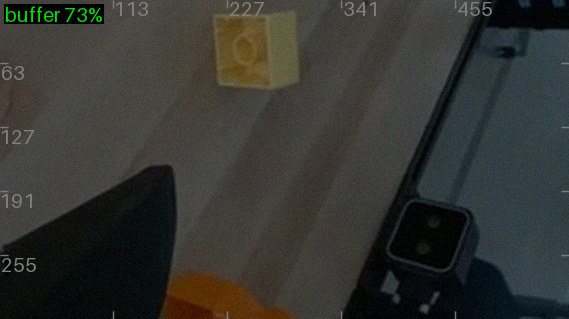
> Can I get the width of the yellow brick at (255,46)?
I'd put it at 1.5 in.
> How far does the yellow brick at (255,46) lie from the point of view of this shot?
Depth: 11.4 in.
